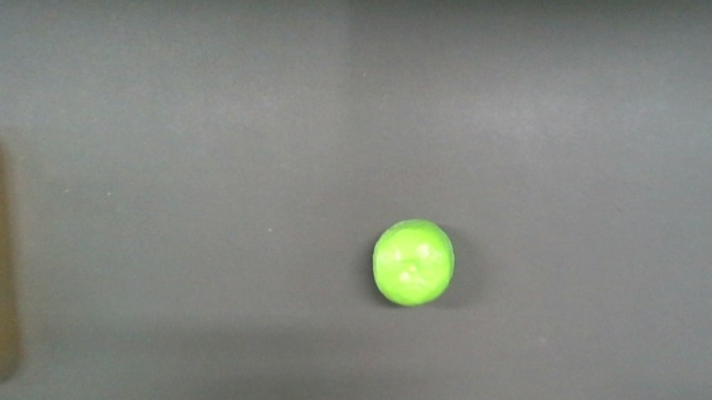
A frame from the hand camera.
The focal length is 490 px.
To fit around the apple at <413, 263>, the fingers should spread 7.2 centimeters.
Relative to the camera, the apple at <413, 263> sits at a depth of 41.4 centimeters.
